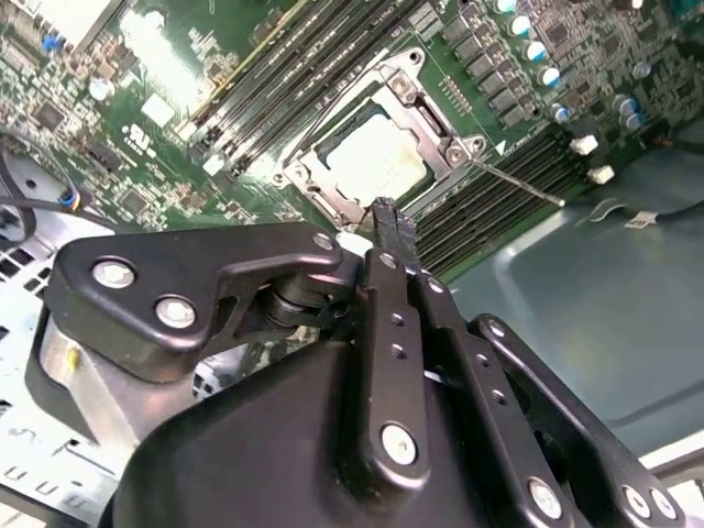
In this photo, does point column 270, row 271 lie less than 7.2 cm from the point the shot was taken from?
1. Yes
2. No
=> 2
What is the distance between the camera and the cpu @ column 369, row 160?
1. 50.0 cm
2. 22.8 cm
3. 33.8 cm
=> 2
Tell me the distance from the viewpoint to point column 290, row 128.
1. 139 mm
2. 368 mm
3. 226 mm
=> 3
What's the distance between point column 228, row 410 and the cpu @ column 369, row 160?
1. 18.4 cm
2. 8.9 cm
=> 1
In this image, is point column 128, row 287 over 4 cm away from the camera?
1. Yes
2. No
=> 1
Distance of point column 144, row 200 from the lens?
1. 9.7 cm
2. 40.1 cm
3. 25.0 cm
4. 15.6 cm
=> 3
